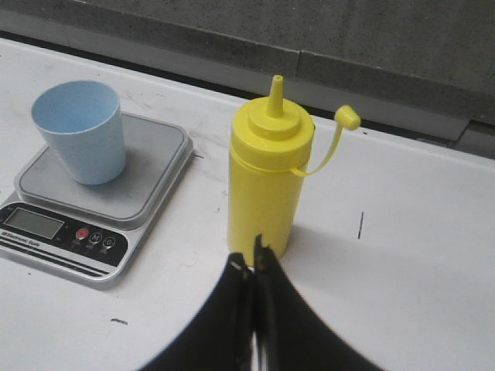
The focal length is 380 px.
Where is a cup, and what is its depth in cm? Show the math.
Pixel: (76, 115)
Opposite edges: (71, 81), (85, 184)
Size in the image = sqrt((85 - 71)^2 + (184 - 81)^2) = 104 px
Real size: about 9.8 cm
Depth = focal length * real size / size in the image = 380 * 9.8 / 104 = 35.8 cm
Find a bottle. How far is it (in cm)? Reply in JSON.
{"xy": [272, 127], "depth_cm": 25.2}
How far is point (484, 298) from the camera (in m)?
0.369
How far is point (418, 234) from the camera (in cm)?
41.4
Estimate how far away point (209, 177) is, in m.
0.451
